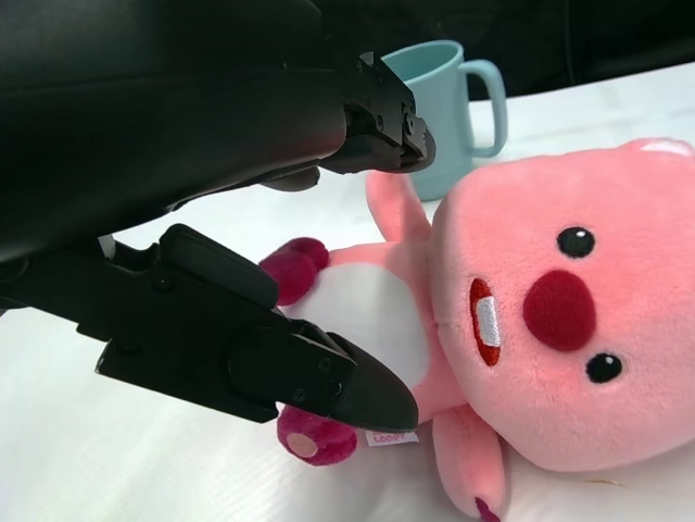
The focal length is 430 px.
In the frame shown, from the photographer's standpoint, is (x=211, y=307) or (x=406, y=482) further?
(x=406, y=482)

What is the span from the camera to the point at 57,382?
0.328 m

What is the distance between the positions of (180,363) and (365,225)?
0.875 ft

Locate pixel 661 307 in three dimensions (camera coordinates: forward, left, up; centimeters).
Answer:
(11.8, -8.5, -1.3)

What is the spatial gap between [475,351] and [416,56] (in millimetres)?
250

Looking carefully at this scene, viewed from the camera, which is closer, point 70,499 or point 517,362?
point 517,362

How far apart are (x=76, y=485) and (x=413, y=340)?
0.750 feet

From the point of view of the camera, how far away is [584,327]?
0.123m

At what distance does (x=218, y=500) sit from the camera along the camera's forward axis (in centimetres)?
21.2

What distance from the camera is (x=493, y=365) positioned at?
0.131m

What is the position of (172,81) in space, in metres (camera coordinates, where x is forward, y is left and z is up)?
(0.060, 0.026, 0.025)

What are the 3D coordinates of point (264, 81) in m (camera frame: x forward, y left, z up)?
(0.072, 0.015, 0.030)

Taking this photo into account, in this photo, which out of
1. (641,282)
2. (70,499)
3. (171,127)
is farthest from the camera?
(70,499)

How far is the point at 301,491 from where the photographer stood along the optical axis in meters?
0.203

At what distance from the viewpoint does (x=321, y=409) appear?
0.338 feet

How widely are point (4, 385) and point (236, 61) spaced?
0.409m

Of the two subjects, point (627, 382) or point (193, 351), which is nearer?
point (193, 351)

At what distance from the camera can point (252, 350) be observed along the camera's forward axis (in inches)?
3.71

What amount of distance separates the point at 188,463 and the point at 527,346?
7.75 inches

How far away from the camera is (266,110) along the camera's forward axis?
73mm

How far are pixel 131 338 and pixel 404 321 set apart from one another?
9.5 cm

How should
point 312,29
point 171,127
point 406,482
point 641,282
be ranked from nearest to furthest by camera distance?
point 171,127, point 312,29, point 641,282, point 406,482

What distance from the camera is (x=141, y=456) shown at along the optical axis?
9.78 inches
